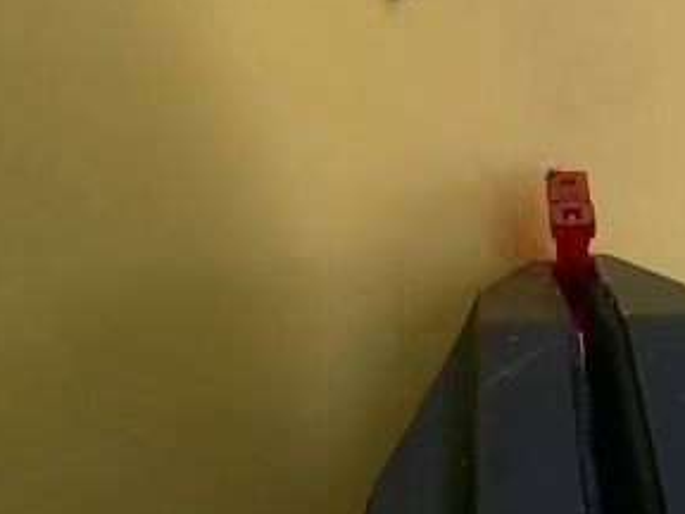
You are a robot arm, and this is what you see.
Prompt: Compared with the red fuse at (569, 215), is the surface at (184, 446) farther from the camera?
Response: No

